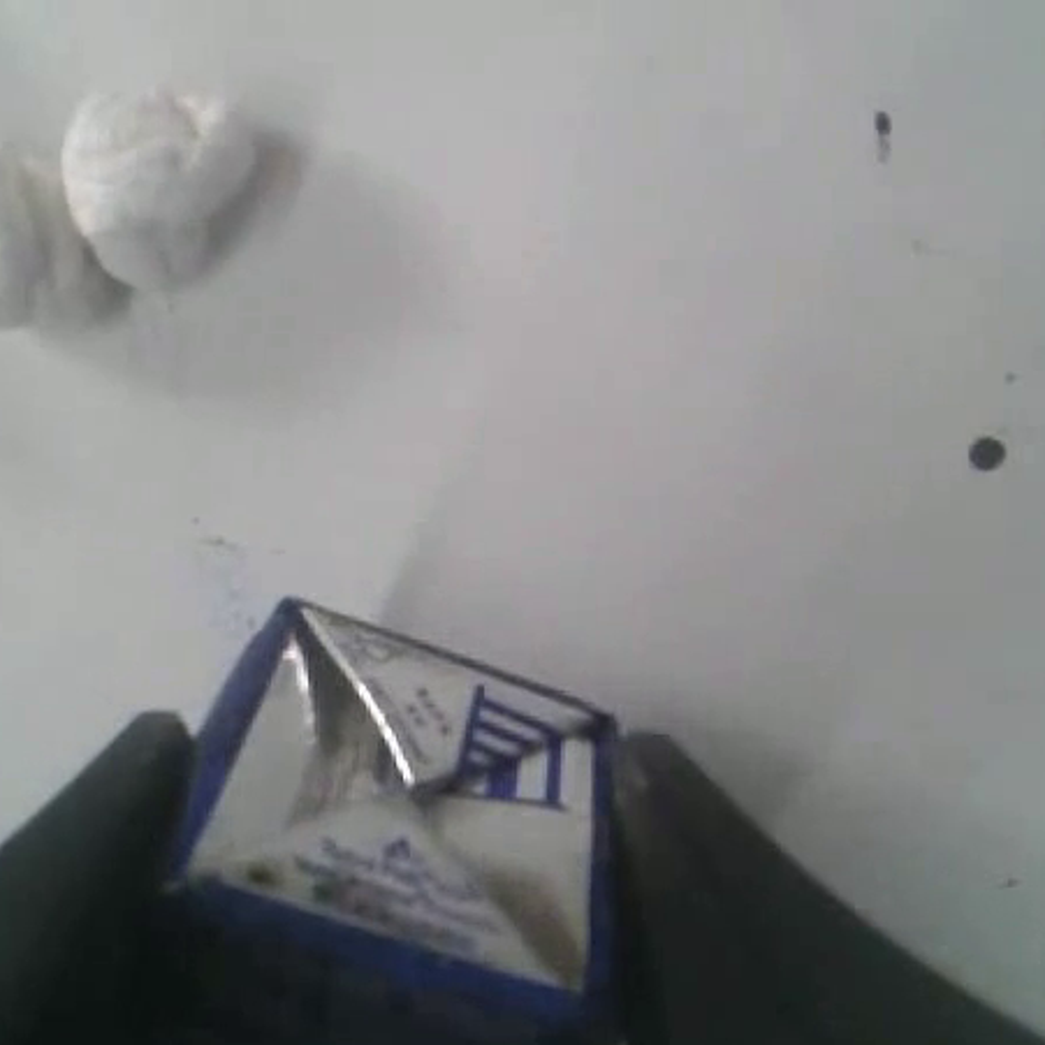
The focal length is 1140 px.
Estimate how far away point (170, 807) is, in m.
0.101
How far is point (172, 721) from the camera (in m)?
0.114
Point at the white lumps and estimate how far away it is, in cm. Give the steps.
Position in the image: (86, 198)
Edge pixels: (162, 91), (162, 290)
Size in pixels = 290 − 91 = 199 px
Actual size ≈ 2.4 cm
Distance = focal length × actual size / size in pixels = 1140 × 2.4 / 199 = 13.7 cm
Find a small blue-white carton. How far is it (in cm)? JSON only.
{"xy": [406, 863], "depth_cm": 9.7}
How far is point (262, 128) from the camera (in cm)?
13.8
